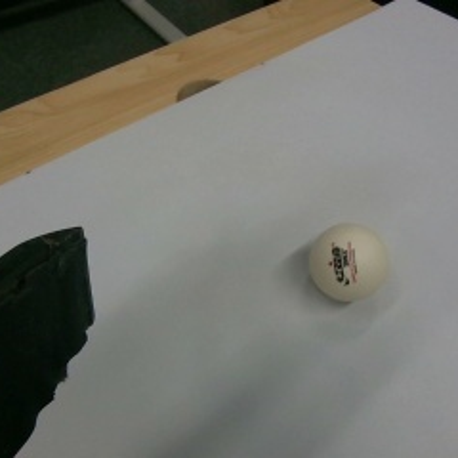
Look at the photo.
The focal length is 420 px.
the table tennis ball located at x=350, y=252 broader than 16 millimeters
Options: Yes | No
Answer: Yes
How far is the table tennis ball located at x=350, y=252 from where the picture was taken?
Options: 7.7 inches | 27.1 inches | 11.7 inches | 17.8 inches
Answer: 7.7 inches
